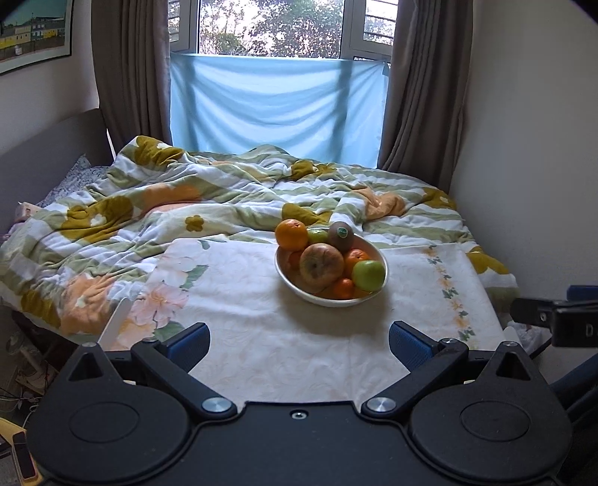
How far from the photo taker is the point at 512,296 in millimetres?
616

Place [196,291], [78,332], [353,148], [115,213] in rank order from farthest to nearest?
[353,148], [115,213], [78,332], [196,291]

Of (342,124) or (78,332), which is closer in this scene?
(78,332)

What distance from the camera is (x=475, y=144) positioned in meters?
1.102

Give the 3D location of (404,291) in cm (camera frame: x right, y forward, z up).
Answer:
(18.9, 47.5, -5.4)

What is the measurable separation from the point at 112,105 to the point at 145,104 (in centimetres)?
24.5

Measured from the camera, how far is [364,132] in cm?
153.2

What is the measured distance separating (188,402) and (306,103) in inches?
65.54

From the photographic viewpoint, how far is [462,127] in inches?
46.54

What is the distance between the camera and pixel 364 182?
125.3cm

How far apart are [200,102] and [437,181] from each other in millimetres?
1508

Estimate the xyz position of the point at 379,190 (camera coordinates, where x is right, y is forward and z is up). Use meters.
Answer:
(0.369, 1.218, 0.325)

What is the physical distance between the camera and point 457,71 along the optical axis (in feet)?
3.444

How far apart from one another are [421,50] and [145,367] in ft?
5.233

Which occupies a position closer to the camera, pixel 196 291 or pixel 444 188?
pixel 196 291

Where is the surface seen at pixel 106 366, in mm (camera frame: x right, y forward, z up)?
(-62, 69, -34)

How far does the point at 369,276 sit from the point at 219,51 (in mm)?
1595

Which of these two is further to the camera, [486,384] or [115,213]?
[115,213]

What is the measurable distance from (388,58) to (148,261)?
1.586m

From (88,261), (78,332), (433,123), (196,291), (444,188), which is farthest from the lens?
(444,188)

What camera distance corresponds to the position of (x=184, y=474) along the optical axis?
38 millimetres

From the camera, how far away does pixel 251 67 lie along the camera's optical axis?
1285 millimetres

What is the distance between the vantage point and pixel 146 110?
124.5cm
